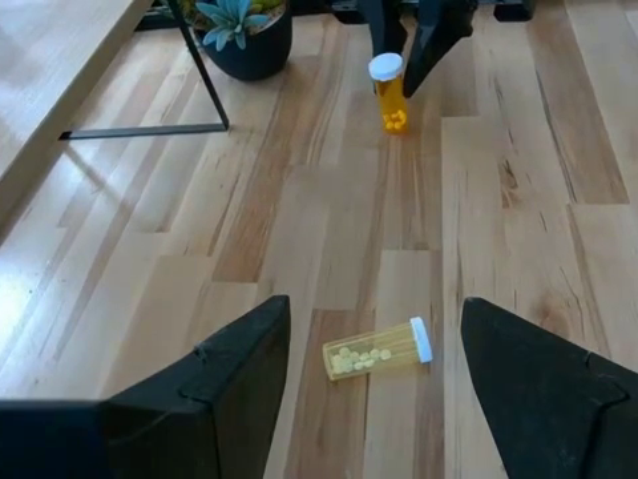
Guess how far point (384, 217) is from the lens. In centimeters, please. 33.5 cm.
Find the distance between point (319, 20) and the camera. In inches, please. 21.0 in.
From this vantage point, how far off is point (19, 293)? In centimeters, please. 36.6 cm.
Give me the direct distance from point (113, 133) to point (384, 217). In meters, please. 0.319 m.
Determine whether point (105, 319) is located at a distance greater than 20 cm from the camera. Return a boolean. True
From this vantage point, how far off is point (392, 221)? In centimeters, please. 33.2 cm.
